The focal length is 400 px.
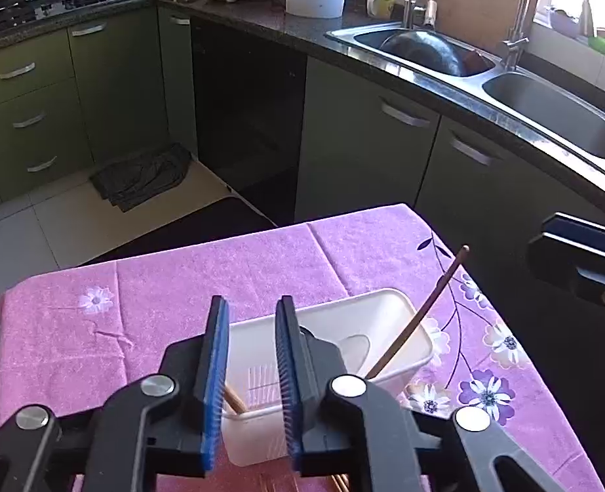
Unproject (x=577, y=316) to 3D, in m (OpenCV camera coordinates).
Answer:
(0.587, 0.160, 0.701)

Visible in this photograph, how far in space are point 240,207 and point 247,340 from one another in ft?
4.64

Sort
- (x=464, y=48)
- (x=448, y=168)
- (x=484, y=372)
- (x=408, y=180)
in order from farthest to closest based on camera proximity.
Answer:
(x=464, y=48)
(x=408, y=180)
(x=448, y=168)
(x=484, y=372)

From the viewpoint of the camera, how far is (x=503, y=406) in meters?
0.38

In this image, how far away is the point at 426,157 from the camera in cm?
85.2

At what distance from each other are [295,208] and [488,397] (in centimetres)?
103.0

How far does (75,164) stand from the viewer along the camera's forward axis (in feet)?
5.17

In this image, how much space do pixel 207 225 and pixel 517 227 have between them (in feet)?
3.78

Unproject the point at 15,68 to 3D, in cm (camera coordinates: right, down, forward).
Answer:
(-105.7, -65.1, 111.3)

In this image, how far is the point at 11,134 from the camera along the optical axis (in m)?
1.26

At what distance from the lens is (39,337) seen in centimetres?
38.1

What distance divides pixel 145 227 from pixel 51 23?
907mm

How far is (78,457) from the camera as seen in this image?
6.0cm

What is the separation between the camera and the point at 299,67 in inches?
39.55

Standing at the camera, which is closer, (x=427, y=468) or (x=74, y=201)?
(x=427, y=468)

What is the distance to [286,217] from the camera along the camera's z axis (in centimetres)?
141.7

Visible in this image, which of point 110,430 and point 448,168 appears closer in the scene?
point 110,430

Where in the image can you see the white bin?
(375,325)
